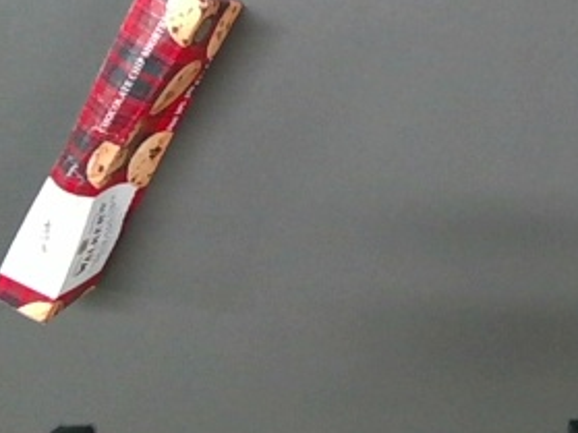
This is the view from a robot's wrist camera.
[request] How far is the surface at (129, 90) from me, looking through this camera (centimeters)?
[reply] Somewhere near 47.5 cm.
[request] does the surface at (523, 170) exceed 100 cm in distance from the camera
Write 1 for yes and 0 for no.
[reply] 0
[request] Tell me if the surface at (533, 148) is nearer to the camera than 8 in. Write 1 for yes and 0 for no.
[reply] 0
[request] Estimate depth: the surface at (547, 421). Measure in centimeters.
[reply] The surface at (547, 421) sits about 58.6 cm away.
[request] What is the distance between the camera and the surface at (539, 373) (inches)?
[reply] The camera is 22.6 in from the surface at (539, 373).
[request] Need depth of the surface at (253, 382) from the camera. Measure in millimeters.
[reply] Its depth is about 599 mm.
